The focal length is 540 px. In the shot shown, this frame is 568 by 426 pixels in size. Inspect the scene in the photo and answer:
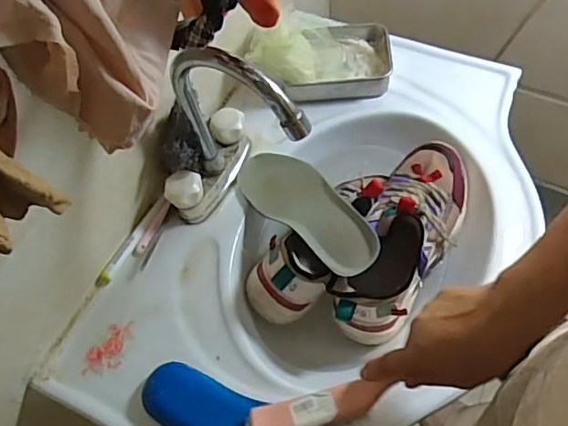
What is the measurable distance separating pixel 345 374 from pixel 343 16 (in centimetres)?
63.5

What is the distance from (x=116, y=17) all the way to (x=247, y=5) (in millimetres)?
140

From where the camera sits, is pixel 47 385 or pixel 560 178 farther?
pixel 560 178

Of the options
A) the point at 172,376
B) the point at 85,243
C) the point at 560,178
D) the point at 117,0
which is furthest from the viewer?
the point at 560,178

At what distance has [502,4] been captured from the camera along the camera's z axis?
0.824 m

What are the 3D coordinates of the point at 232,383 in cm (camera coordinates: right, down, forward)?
(-5.1, 16.8, 53.6)

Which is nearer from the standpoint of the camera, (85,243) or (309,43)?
(85,243)

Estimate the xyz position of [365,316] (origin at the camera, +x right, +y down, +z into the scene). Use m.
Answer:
(0.085, 0.108, 0.565)

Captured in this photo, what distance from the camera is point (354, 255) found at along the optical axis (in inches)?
21.04

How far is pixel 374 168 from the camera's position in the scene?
72.6 cm

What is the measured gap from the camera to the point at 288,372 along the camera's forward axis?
1.844ft

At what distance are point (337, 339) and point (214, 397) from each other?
0.156 meters

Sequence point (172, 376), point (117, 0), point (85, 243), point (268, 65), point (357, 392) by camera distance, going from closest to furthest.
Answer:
1. point (117, 0)
2. point (357, 392)
3. point (172, 376)
4. point (85, 243)
5. point (268, 65)

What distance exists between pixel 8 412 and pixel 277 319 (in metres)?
0.286

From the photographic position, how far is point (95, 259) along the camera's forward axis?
0.604m

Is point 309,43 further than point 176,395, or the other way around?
point 309,43

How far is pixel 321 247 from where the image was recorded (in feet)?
1.806

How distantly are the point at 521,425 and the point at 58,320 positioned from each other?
461 millimetres

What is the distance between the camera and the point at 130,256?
61.5 cm

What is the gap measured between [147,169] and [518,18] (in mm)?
612

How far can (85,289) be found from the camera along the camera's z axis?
23.67 inches

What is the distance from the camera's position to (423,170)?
0.621m

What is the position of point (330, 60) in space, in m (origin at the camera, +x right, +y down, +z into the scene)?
(0.064, -0.208, 0.745)
